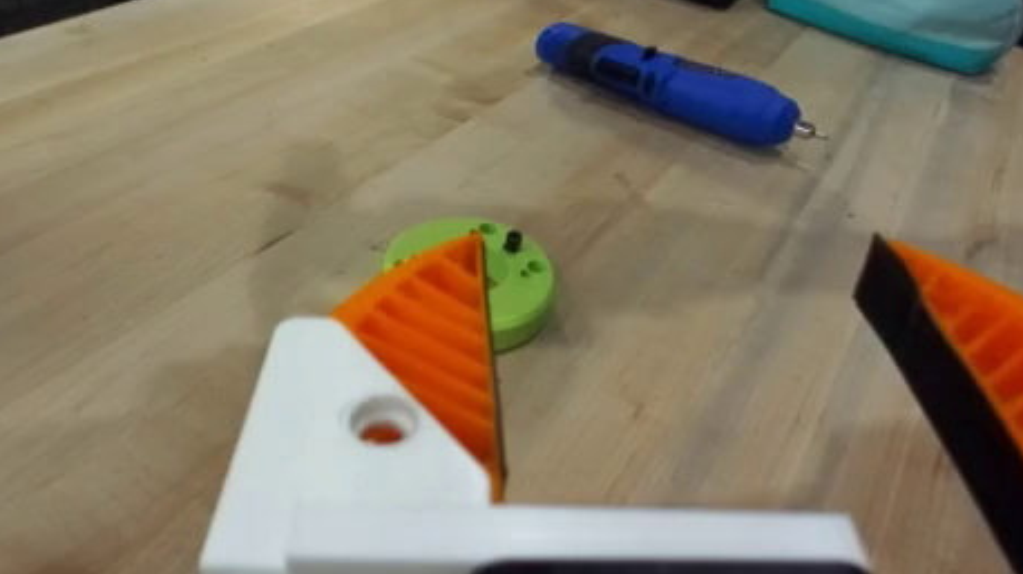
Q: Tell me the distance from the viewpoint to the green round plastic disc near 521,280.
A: 40.8 centimetres
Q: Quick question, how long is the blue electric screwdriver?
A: 22.7 centimetres
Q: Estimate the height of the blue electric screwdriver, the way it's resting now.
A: 3.9 centimetres
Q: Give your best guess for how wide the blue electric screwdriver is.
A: 4.2 centimetres
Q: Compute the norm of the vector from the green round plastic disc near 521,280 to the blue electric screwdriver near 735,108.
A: 25.2 centimetres
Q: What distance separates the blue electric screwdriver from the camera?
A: 57.1 centimetres
